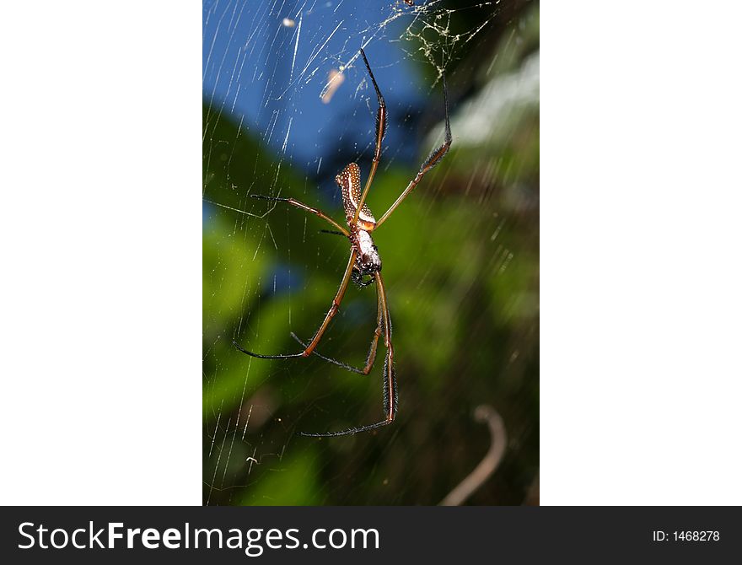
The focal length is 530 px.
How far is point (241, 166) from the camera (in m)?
0.14
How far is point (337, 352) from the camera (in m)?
0.14
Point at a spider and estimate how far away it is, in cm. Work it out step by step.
Position in the image: (364, 261)
Edges: (341, 433), (364, 56)
Size in pixels = √((364 - 341)² + (433 - 56)²) = 378 px
Physical size ≈ 9.3 cm
Distance = focal length × physical size / size in pixels = 530 × 9.3 / 378 = 13.0 cm
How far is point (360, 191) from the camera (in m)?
0.13
